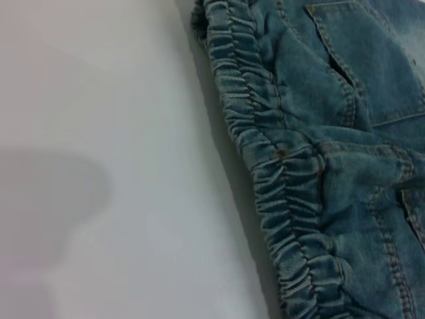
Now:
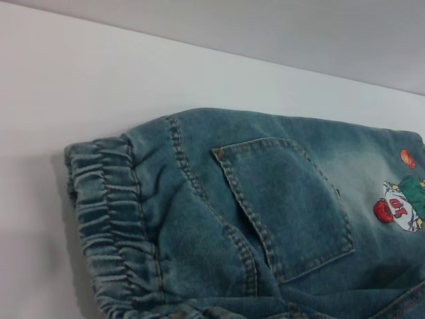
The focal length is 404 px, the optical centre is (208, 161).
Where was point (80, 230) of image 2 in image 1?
[211, 53]
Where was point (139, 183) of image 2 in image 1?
[255, 21]
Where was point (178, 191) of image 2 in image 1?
[283, 34]
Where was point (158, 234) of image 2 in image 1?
[274, 65]
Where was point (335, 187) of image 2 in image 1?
[411, 58]
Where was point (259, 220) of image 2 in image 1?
[351, 70]
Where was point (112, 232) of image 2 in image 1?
[236, 58]
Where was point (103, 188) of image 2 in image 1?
[229, 19]
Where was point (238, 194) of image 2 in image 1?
[330, 47]
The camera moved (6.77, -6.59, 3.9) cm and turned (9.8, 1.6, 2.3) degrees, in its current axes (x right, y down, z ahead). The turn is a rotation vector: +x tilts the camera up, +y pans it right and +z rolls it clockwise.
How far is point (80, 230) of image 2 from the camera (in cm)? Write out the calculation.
Same point in image 1: (211, 53)
Lens distortion: small
Corrected for the turn = (211, 53) rotated by (-9.8, -1.6, -2.3) degrees = (197, 125)
Disparity in x = 197 - 80 = 117 px
Pixels from centre = 197 - 208 = -11 px
Depth = (focal length · move right - pixels from centre · move ahead) / disparity = (404 · 6.77 - (-11) · 3.9) / 117 = (2735.08 - (-42.9)) / 117 = 2777.98 / 117 = 23.7 cm
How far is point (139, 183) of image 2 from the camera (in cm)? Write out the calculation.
Same point in image 1: (255, 21)
Lens distortion: small
Corrected for the turn = (255, 21) rotated by (-9.8, -1.6, -2.3) degrees = (238, 94)
Disparity in x = 238 - 139 = 99 px
Pixels from centre = 238 - 208 = 30 px
Depth = (focal length · move right - pixels from centre · move ahead) / disparity = (404 · 6.77 - 30 · 3.9) / 99 = (2735.08 - 117) / 99 = 2618.08 / 99 = 26.4 cm
